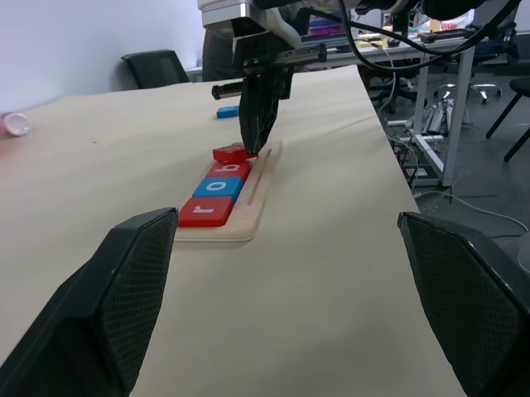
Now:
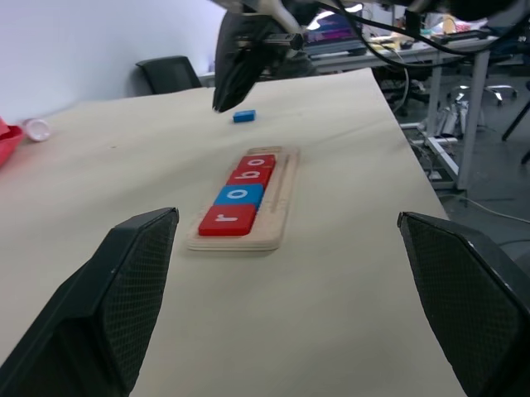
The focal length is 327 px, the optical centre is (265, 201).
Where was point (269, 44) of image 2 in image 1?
moved
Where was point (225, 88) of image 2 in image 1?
moved
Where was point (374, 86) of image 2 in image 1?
[360, 84]
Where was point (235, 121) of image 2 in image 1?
[218, 116]
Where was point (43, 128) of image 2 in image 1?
[22, 122]
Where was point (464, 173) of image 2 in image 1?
[448, 170]
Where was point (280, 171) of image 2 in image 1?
[260, 165]
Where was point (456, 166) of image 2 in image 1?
[442, 163]
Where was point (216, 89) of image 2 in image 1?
moved
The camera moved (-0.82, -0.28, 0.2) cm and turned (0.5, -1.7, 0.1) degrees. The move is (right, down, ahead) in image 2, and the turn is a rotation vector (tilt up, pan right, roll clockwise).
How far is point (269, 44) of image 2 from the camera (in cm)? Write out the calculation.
Match in image 1: it moved, so can't triangulate
Estimated depth ≈ 27.7 cm
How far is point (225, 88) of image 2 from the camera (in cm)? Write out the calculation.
Match in image 1: it moved, so can't triangulate
Estimated depth ≈ 30.2 cm
